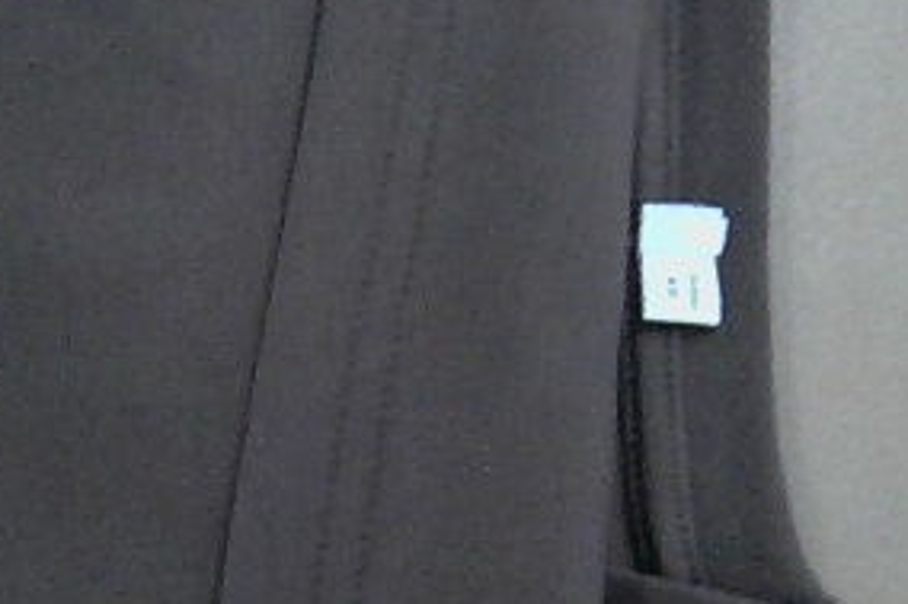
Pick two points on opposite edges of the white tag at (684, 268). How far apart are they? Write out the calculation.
True size ≈ 1.8 cm
Opposite edges: (684, 206), (684, 321)
Apparent size = 321 − 206 = 115 px
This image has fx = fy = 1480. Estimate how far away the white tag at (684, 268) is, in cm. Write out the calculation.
Distance = focal length × true size ÷ apparent size = 1480 × 1.8 ÷ 115 = 23.2 cm
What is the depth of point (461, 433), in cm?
21.9
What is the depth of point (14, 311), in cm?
22.3
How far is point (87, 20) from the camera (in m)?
0.229
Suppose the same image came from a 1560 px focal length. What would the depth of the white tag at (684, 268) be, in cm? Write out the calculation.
Distance = focal length × true size ÷ apparent size = 1560 × 1.8 ÷ 115 = 24.4 cm
